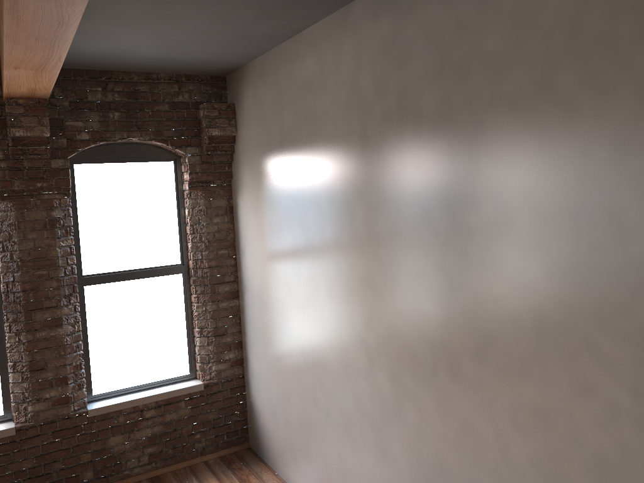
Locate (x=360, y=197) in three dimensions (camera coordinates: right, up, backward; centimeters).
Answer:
(23, 10, -324)

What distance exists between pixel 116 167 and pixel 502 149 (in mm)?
3485

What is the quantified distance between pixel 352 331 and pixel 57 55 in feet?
7.45

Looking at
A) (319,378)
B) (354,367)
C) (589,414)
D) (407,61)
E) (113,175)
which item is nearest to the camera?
(589,414)

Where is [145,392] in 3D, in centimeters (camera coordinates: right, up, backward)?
(-152, -152, -479)

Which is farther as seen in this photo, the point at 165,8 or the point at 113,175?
the point at 113,175

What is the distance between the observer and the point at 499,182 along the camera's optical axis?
2.33 metres

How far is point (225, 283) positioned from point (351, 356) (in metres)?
1.90

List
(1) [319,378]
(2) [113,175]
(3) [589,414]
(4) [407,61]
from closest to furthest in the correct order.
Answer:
(3) [589,414] < (4) [407,61] < (1) [319,378] < (2) [113,175]

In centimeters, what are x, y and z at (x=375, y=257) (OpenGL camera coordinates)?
(30, -24, -316)

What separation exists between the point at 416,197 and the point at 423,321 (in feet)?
2.08

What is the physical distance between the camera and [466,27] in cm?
243

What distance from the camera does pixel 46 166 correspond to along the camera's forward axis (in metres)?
4.22

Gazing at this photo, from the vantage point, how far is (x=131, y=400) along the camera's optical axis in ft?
15.2

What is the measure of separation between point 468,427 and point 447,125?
1.41m

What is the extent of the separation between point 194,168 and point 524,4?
330cm

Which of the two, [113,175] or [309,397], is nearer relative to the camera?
[309,397]

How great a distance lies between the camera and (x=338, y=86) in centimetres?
336

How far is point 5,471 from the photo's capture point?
4188mm

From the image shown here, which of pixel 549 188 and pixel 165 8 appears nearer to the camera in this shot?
pixel 549 188

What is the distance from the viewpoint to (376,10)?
2977mm

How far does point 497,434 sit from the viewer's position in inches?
96.4

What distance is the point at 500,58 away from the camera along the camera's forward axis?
228 cm
